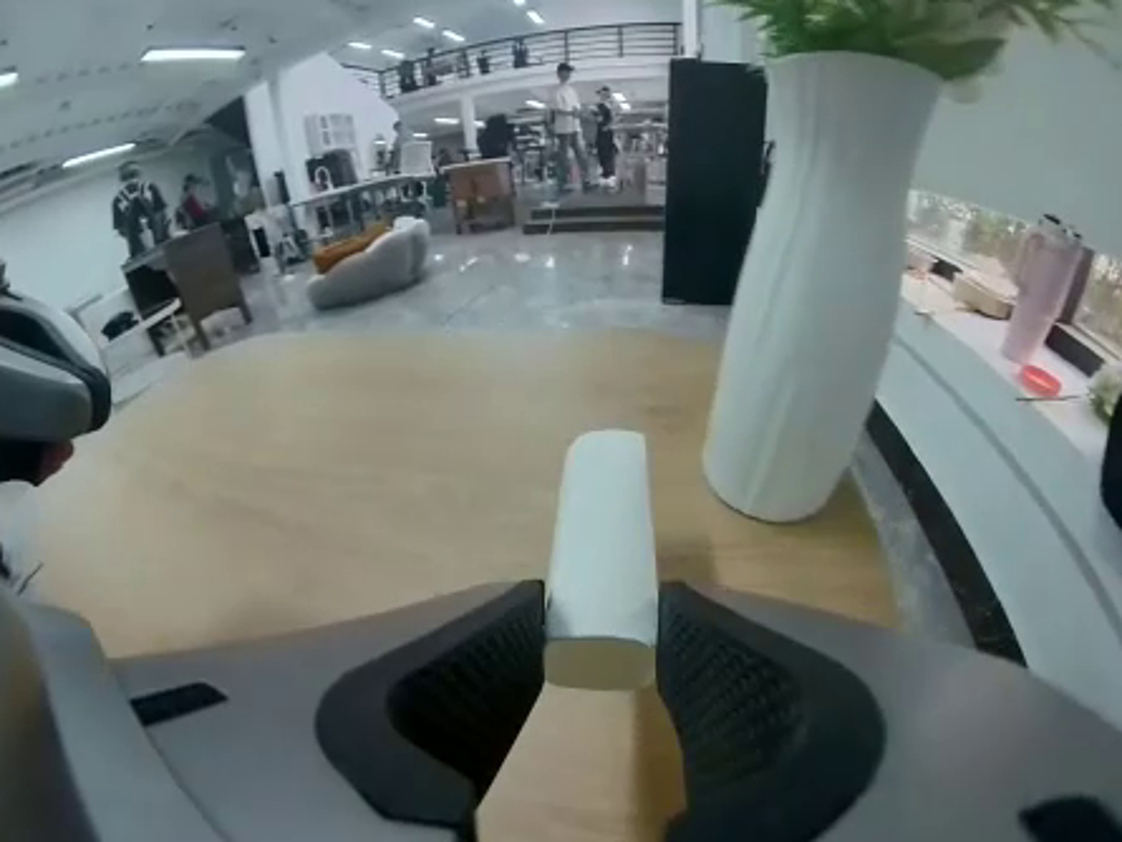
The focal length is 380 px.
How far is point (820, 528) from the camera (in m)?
0.21
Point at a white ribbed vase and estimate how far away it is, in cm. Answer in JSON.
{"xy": [820, 286], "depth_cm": 14.4}
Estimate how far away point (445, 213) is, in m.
4.08
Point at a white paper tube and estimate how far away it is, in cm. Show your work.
Pixel: (601, 568)
Edges: (550, 559), (654, 559)
Apparent size = 654 - 550 = 104 px
Real size ≈ 3.4 cm
Distance = focal length * real size / apparent size = 380 * 3.4 / 104 = 12.4 cm
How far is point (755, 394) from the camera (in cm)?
18.4
